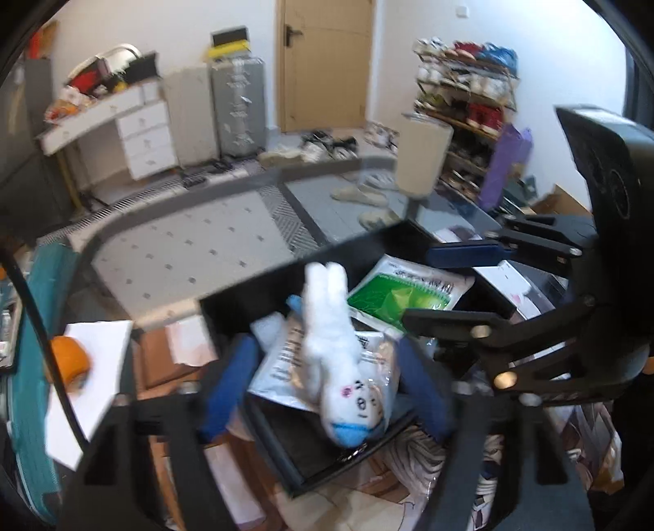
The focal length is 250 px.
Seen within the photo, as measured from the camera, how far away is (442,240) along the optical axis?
0.995ft

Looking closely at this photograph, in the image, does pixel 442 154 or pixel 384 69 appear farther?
pixel 384 69

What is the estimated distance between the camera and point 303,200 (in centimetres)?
36.3

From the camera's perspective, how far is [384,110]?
6.483ft

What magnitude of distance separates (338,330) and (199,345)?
134mm

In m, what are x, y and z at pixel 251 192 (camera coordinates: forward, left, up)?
(0.379, 0.118, 0.128)

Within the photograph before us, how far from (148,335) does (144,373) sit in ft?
0.130

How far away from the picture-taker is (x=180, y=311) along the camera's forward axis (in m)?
0.214

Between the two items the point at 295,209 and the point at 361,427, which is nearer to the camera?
the point at 361,427

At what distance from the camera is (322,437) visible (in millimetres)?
144

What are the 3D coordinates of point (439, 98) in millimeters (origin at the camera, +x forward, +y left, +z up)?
(1225, -749, 1135)

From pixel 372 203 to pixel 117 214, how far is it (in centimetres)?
158.0

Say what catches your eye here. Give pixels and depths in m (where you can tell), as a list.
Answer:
- white plush rabbit (333, 347): 0.121 m
- glass table (184, 245)
- white soft packet (282, 360): 0.139 m
- black open box (245, 302): 0.161 m

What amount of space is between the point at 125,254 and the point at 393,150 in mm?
1897

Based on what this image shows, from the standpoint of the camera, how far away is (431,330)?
0.400 feet

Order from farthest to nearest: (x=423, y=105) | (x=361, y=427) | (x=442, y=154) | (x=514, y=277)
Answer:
(x=423, y=105)
(x=442, y=154)
(x=514, y=277)
(x=361, y=427)

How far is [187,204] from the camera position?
0.355 metres

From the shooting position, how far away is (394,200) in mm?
374
